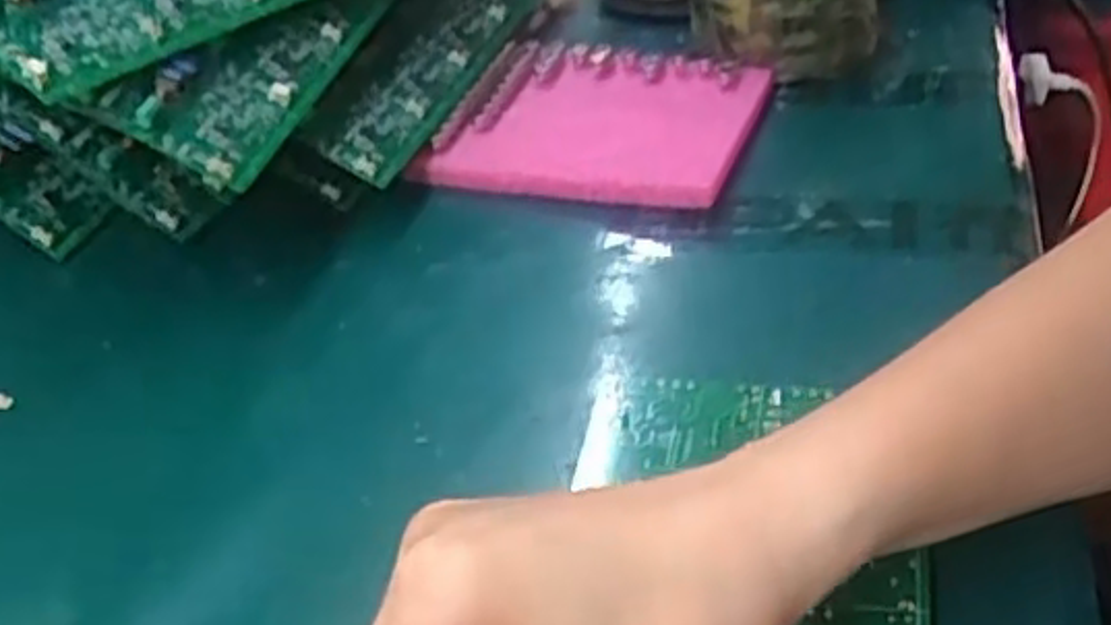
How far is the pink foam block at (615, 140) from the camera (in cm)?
52.2
